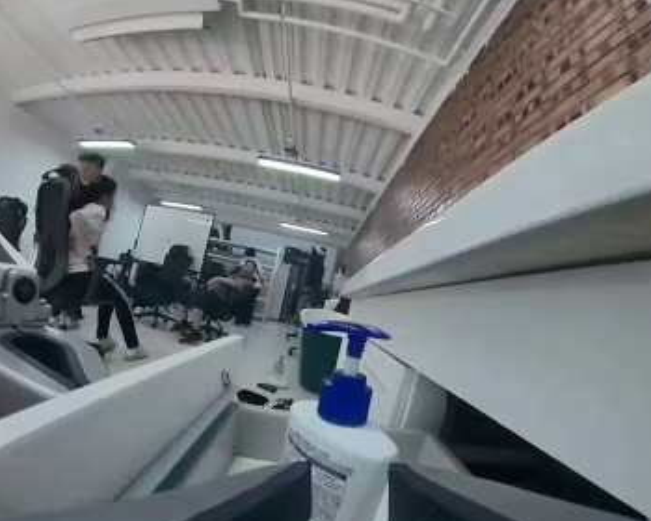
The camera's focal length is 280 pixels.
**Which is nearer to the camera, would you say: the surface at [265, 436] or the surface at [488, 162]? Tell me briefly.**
Going with the surface at [265, 436].

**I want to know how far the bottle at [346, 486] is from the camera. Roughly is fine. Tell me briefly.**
Maybe 11 cm.

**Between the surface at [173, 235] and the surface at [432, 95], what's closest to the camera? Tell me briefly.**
The nearer one is the surface at [432, 95].

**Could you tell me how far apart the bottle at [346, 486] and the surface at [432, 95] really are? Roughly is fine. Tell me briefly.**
Around 314 cm.

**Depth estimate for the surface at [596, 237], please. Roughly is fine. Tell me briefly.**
The depth is 9 cm.

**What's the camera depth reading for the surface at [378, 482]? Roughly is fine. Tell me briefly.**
Depth: 11 cm.

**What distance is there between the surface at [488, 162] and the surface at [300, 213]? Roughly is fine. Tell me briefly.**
That's roughly 396 cm.

